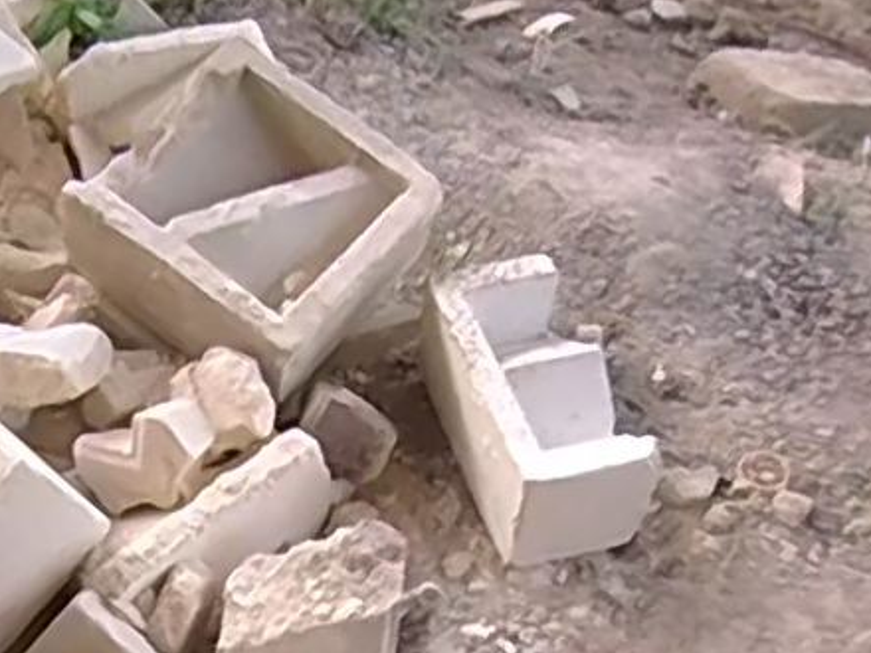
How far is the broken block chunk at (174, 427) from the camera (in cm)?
82.1
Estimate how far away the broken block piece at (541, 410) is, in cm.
88.0
